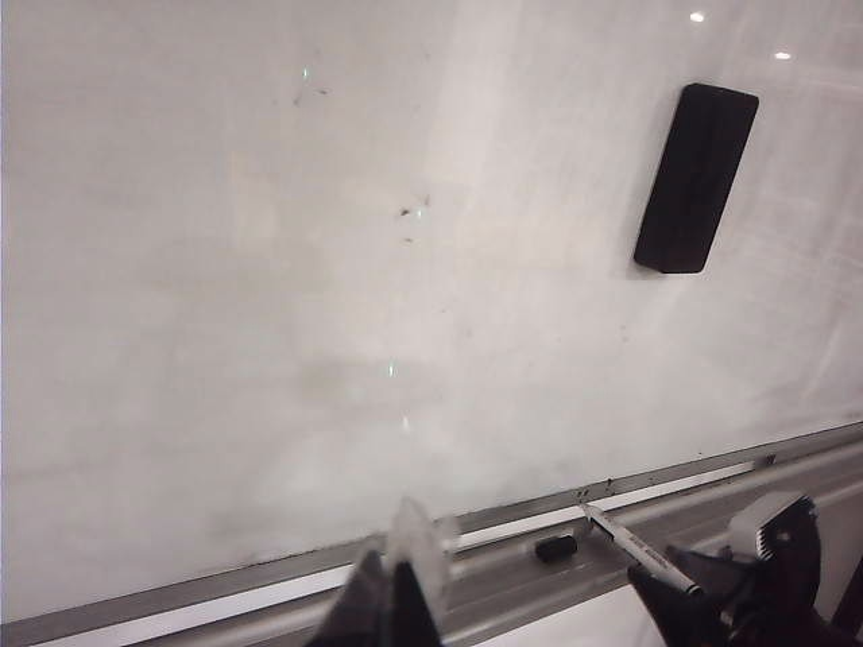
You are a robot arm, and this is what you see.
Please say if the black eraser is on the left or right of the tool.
right
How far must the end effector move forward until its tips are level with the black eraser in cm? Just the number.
34.4
